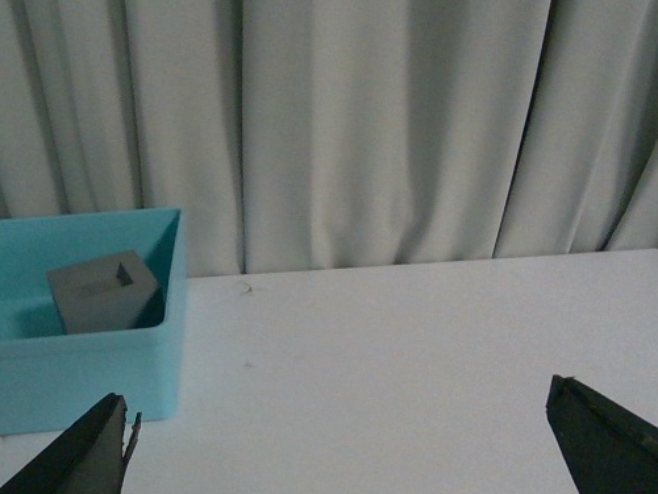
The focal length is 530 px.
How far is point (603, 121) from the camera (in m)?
0.567
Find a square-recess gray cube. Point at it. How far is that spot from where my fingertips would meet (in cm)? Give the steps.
Where the fingertips would meet: at (315, 398), depth: about 10.0 cm
Square-recess gray cube: at (111, 293), depth: about 47.0 cm
Ahead = object depth - fingertip depth = 47.0 - 10.0 = 37.0 cm
Right of the fingertips: about -15.4 cm
Down from the fingertips: about -1.1 cm
Total distance = sqrt(ahead^2 + right^2 + down^2) = sqrt(37.0^2 + (-15.4)^2 + (-1.1)^2) = 40.1 cm
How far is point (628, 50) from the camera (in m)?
0.525
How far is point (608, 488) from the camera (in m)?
0.085
